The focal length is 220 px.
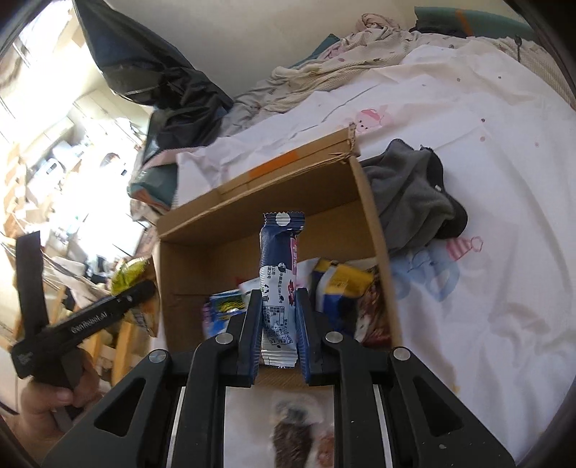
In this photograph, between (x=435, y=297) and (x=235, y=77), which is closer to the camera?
(x=435, y=297)

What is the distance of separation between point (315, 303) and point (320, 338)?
139mm

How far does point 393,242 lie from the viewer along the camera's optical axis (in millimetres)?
232

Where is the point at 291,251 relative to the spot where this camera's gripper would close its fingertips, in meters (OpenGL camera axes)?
(0.006, 0.029, -0.002)

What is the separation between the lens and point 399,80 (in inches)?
16.91

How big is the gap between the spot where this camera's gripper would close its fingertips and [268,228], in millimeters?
45

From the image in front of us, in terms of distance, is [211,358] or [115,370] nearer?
[211,358]

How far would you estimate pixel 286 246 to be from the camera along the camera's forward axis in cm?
13.2

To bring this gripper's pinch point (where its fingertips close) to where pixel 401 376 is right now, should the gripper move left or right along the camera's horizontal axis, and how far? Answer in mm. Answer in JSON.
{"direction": "right", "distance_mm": 39}

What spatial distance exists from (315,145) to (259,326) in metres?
0.32

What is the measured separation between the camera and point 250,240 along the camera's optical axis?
0.33 meters

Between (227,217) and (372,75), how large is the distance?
67.3 cm

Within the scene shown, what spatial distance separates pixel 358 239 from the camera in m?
0.25

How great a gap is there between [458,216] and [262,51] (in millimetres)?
1598

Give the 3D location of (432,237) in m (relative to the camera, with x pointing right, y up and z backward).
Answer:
(0.184, 0.002, -0.220)

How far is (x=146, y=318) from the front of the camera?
0.18 m

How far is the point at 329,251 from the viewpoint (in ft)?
0.86

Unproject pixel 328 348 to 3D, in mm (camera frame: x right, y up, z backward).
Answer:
(18, -40, -74)

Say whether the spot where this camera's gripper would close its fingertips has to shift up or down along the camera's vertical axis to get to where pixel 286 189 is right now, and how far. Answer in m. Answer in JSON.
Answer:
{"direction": "up", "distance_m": 0.084}

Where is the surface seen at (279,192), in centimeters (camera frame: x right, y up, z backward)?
(0.1, 4.5, -21.2)

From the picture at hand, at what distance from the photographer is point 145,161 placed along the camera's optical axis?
0.58m

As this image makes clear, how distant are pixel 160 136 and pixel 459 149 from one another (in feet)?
2.71

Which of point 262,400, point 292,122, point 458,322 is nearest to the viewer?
point 458,322

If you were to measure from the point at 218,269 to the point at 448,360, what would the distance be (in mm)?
347

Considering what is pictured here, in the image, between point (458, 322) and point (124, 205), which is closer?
point (458, 322)

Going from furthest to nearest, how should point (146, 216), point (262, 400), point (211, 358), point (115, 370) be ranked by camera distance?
point (115, 370)
point (146, 216)
point (262, 400)
point (211, 358)

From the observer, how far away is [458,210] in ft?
0.60
